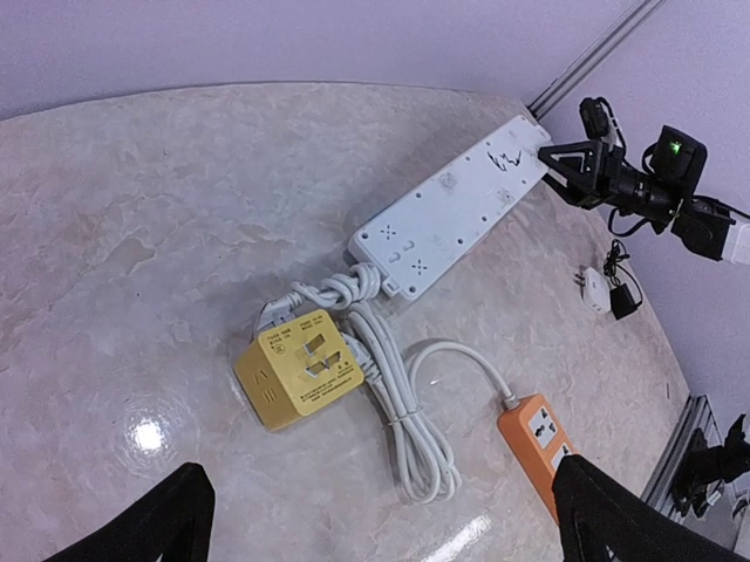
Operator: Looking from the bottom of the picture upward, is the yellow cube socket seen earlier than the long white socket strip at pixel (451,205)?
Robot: Yes
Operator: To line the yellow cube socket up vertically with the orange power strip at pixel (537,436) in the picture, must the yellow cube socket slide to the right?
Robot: Yes
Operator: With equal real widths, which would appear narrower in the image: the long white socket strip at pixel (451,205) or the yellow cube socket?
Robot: The long white socket strip
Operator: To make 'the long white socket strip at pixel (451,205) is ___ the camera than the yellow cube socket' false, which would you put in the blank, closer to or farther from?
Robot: Closer to
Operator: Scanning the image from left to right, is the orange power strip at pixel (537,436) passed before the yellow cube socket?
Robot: No
